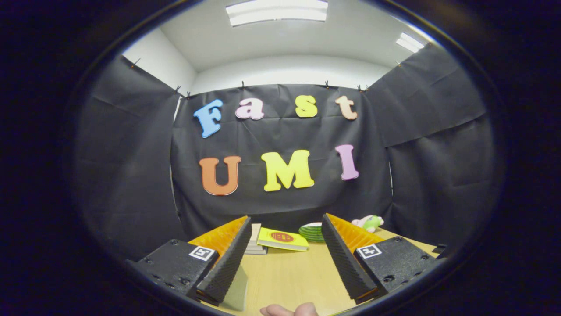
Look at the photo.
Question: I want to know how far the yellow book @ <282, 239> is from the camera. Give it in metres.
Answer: 0.650 metres

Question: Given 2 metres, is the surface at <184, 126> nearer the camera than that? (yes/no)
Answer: yes

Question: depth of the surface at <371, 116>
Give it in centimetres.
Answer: 117.4 centimetres

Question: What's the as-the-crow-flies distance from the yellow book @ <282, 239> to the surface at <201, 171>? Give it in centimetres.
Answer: 83.7 centimetres

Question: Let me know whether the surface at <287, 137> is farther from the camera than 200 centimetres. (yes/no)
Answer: no

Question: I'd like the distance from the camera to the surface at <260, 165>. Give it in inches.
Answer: 41.2 inches

